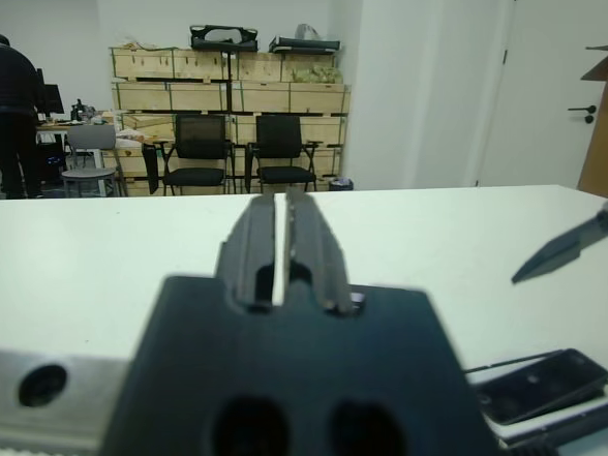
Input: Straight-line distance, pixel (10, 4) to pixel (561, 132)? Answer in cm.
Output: 517.2
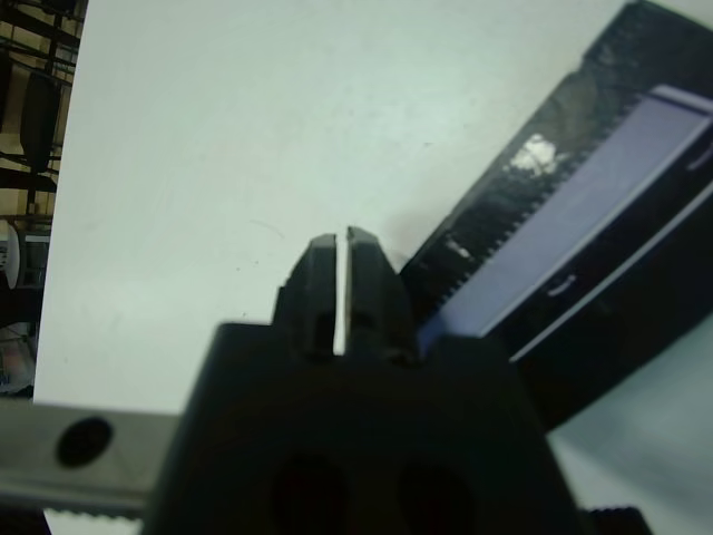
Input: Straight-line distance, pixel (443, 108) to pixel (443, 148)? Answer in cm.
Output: 1.5
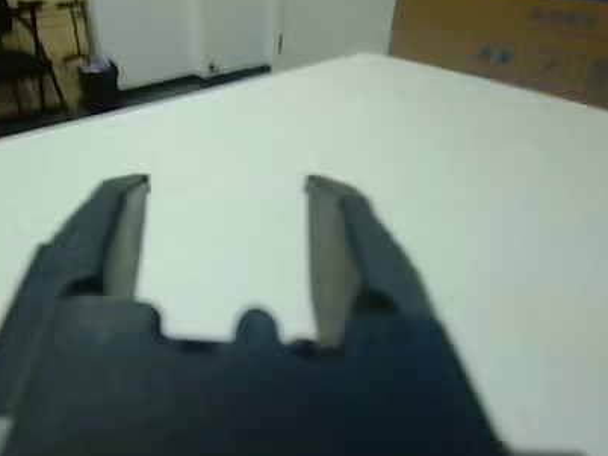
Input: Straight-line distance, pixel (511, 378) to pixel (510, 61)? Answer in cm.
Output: 193.1
